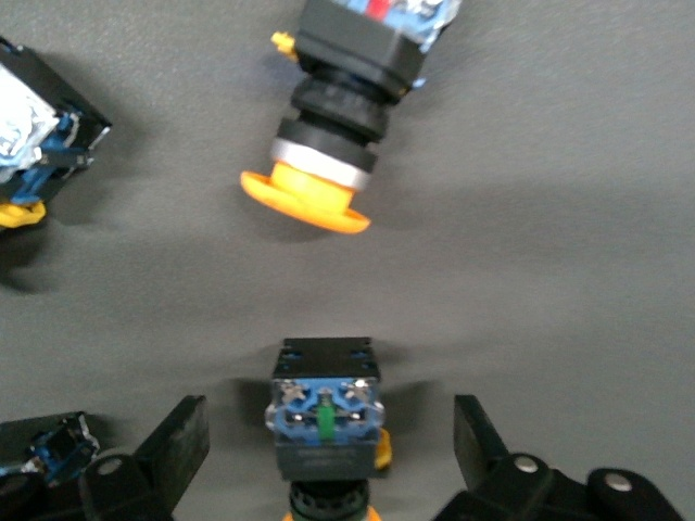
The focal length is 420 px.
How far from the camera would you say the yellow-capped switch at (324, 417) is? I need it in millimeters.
136 mm
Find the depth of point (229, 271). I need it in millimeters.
149 mm
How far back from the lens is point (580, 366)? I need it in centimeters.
16.4 cm
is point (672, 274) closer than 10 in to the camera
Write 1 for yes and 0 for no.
1
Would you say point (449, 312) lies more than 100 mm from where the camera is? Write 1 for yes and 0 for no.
1
